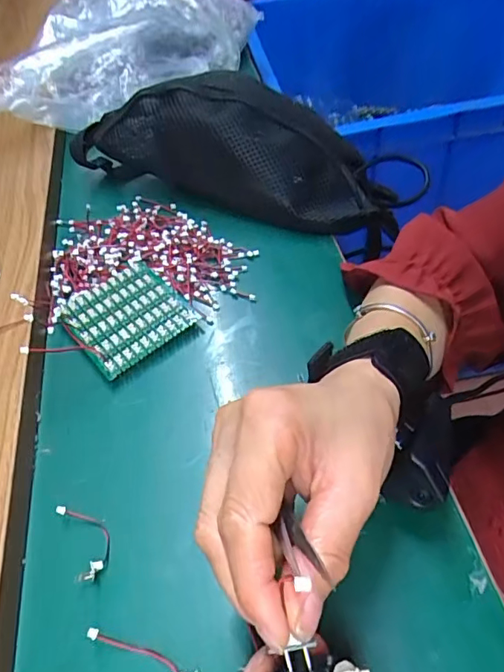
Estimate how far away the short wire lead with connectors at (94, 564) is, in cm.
28.7
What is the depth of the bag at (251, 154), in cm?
45.5
